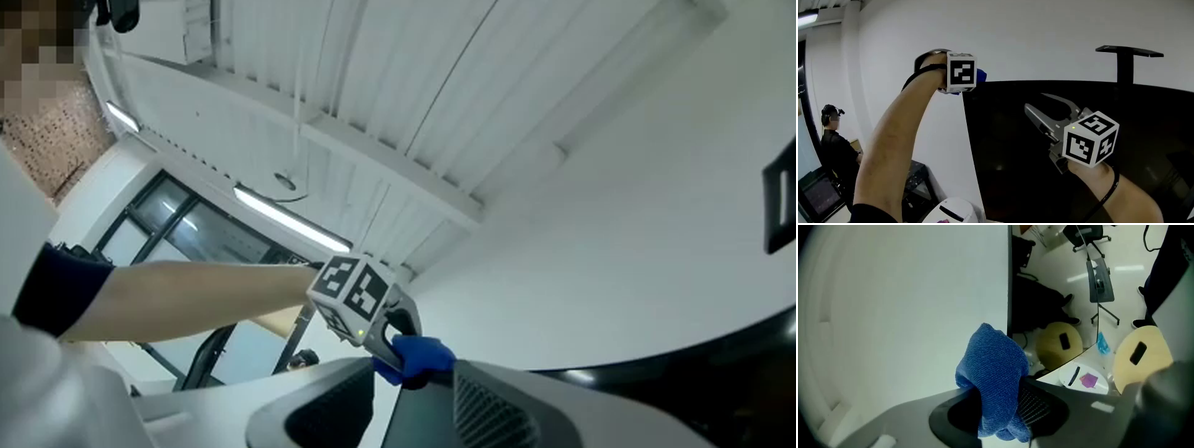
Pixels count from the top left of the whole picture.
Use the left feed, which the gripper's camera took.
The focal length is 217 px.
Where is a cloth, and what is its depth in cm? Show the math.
Location: (422, 356)
Endpoints: (391, 339), (429, 377)
Span in the image = √((429 − 391)² + (377 − 339)²) = 54 px
True span ≈ 8.2 cm
Depth = focal length × true span / span in the image = 217 × 8.2 / 54 = 33.0 cm
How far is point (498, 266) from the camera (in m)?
1.099
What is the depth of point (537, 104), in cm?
86.9
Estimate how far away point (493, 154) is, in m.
1.172
